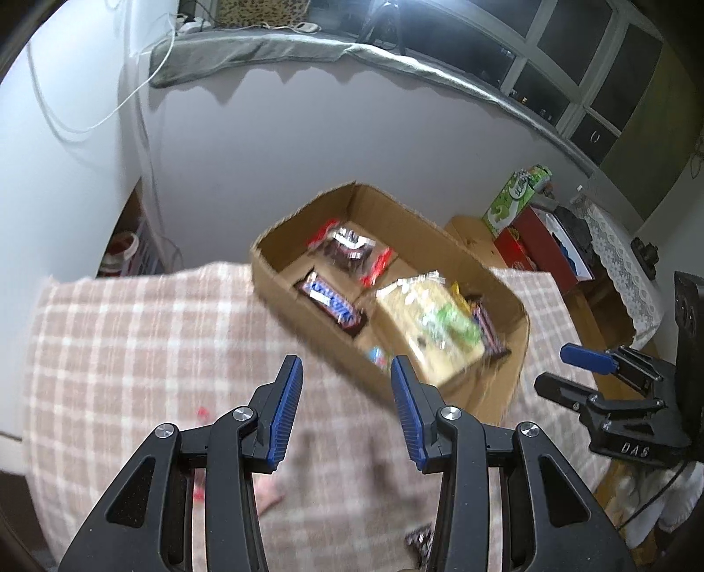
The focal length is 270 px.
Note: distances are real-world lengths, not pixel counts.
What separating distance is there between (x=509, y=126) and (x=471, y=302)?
0.665 m

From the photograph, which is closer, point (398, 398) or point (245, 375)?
point (398, 398)

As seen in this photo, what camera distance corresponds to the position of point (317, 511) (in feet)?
0.544

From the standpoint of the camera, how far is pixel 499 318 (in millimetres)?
290

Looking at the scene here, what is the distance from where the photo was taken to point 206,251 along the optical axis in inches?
30.74

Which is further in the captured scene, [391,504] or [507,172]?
[507,172]

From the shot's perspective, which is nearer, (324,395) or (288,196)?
(324,395)

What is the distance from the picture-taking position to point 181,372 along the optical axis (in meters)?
0.200

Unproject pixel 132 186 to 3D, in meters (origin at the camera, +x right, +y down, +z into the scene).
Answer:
(-0.508, -0.251, 0.453)

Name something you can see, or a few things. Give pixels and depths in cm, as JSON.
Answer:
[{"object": "open cardboard box", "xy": [445, 246], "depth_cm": 29.1}, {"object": "big cracker pack", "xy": [431, 325], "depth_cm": 24.1}, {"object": "red-edged wrapper", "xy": [352, 251], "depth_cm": 27.7}, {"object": "pink checked cloth", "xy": [131, 334], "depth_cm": 20.0}]

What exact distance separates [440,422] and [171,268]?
97.1 centimetres

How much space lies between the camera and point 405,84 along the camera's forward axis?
18.27 inches

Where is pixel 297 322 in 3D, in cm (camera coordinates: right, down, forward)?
(-4.4, 2.7, 23.6)

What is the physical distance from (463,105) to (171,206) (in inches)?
32.11

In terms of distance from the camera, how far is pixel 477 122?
0.561 meters

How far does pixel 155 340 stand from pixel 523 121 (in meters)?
0.953

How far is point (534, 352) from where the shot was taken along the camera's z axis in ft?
1.018

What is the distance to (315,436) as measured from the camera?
204 mm
